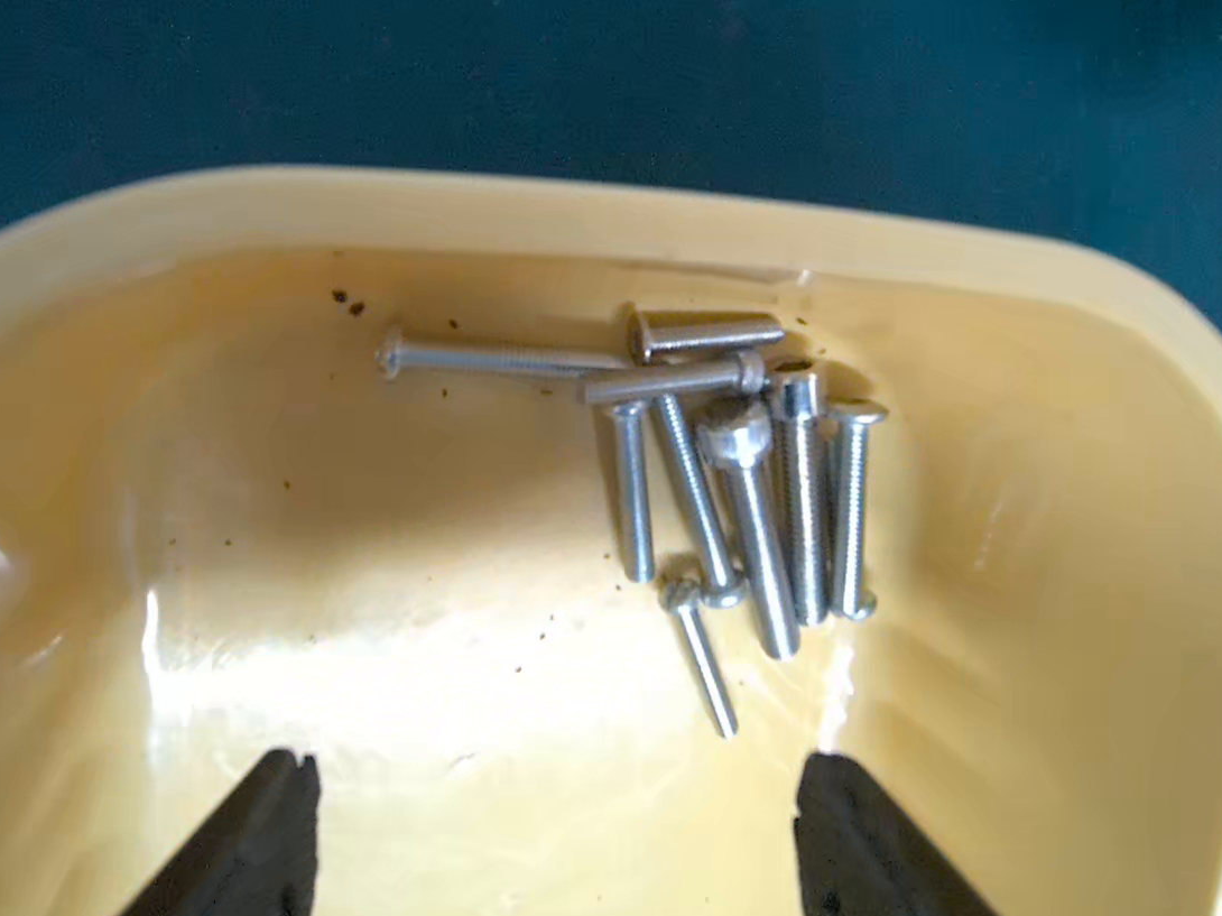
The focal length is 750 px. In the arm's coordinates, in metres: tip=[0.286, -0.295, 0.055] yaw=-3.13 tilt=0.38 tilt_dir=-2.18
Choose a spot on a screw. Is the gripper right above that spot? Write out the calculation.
Screw: pixel (851, 415)
Where the gripper would land: (508, 636)
Gap right in the image: about 0.061 m
Gap up in the image: about 0.036 m
Image right, in the arm's axes = (cos(yaw), sin(yaw)) = (cos(-3.13), sin(-3.13)) = (-1.000, -0.012)
Image up, in the arm's axes = (-sin(yaw), cos(yaw)) = (0.012, -1.000)
Move = gap right * image right + gap up * image up = 0.061 * (-1.000, -0.012) + 0.036 * (0.012, -1.000) = (-0.061, -0.037) m
New position = tip + move = (0.286, -0.295) + (-0.061, -0.037) = (0.225, -0.332) m
Distance to move = sqrt((-0.061)^2 + (-0.037)^2) = 0.071 m
Lined up (within 0.02 m)? 0.071 >= 0.02, so no
